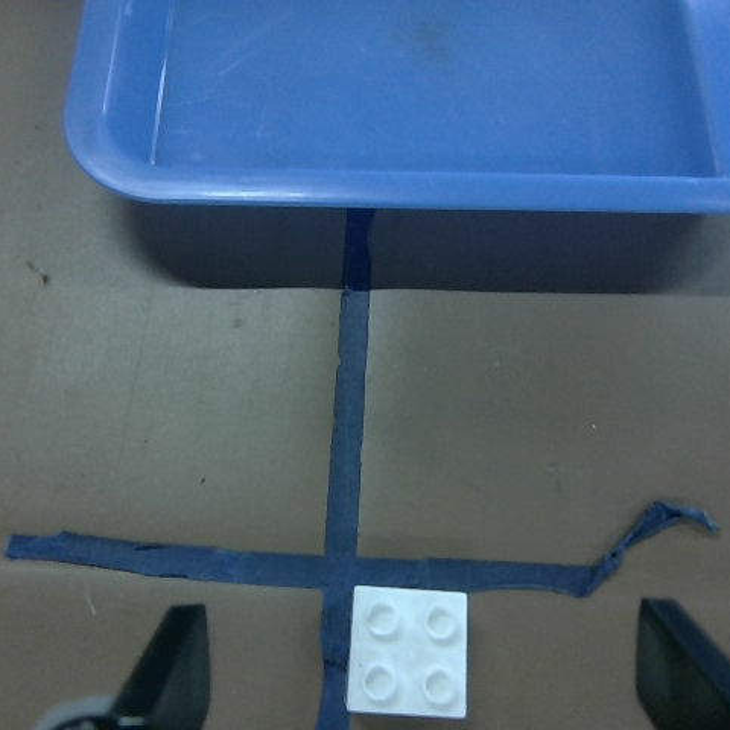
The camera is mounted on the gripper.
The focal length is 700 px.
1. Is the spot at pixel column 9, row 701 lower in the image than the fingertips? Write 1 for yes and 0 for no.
1
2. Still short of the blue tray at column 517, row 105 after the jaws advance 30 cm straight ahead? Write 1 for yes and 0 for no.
0
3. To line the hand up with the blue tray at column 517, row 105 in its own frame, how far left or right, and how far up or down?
4.9 cm right and 15.1 cm up
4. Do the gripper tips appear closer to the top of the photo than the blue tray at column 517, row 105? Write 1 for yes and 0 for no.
0
